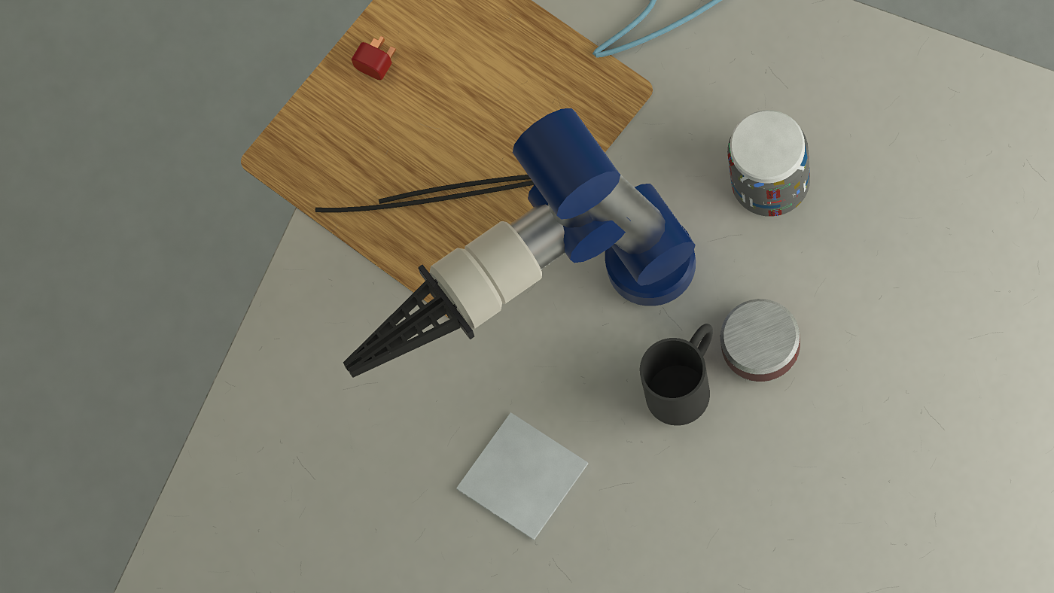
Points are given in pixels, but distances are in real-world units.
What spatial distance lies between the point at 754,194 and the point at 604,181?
39.4 centimetres

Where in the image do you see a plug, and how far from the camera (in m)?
[373,59], 3.903 m

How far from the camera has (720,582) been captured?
3.710 metres

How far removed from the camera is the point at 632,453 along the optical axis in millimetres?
3765

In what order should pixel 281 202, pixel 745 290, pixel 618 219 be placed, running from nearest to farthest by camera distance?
1. pixel 618 219
2. pixel 745 290
3. pixel 281 202

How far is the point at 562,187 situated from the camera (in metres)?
3.398

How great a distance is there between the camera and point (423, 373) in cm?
381.8

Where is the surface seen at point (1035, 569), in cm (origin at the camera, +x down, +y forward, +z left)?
(28.6, 368.1, -53.3)

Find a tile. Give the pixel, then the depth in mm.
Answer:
[522, 475], 3764 mm

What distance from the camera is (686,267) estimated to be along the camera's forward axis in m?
3.790

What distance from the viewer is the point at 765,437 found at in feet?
12.324

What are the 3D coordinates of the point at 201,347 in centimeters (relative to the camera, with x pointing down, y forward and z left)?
(7.0, 484.5, 44.9)

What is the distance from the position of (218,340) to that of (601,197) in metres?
1.491

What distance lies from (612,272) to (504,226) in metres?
0.257

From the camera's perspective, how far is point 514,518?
3750mm

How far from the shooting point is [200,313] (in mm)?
4861

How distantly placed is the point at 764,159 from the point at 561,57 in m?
0.305

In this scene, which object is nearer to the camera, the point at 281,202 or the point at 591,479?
the point at 591,479
